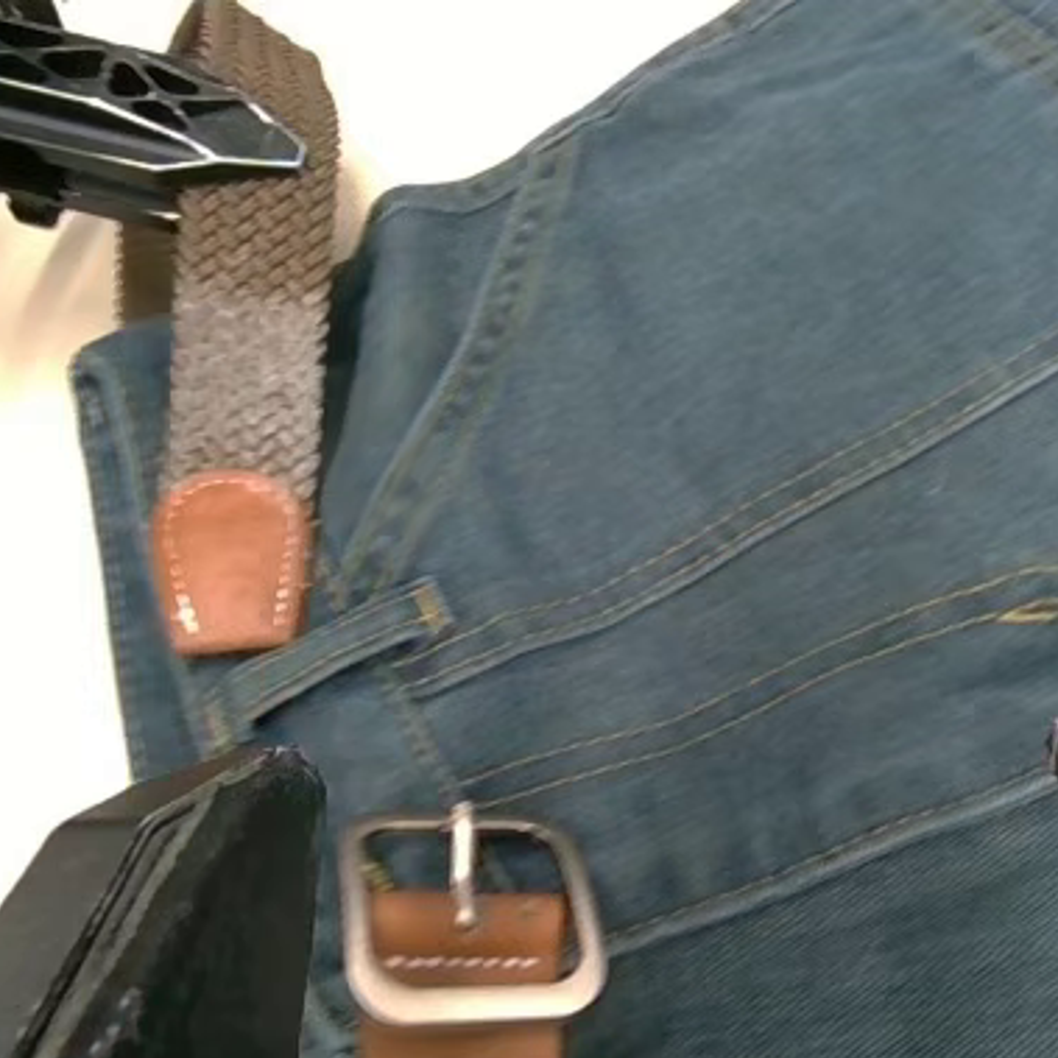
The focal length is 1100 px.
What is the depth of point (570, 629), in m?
0.24
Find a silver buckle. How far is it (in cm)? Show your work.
Location: (389, 1003)
Edge pixels: (345, 920), (596, 910)
Size in the image = √((596 − 345)² + (920 − 910)²) = 251 px
True size ≈ 4.2 cm
Depth = focal length × true size ÷ size in the image = 1100 × 4.2 ÷ 251 = 18.4 cm
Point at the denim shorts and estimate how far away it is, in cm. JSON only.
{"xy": [925, 378], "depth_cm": 24.9}
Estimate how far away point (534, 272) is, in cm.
28.8
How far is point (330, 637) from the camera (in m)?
0.23
